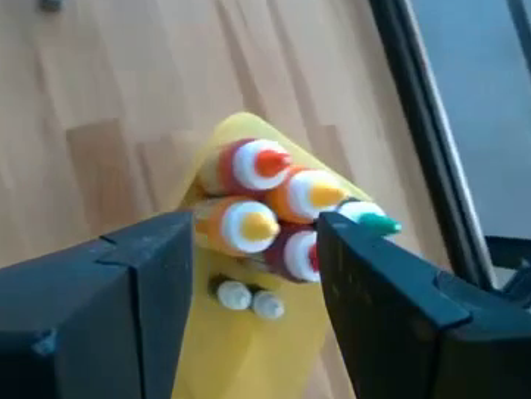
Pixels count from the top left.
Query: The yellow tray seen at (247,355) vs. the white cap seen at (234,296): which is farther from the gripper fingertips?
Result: The yellow tray.
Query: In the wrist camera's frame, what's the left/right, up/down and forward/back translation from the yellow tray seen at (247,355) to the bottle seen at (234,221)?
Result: 13 mm to the left, 113 mm up and 95 mm back.
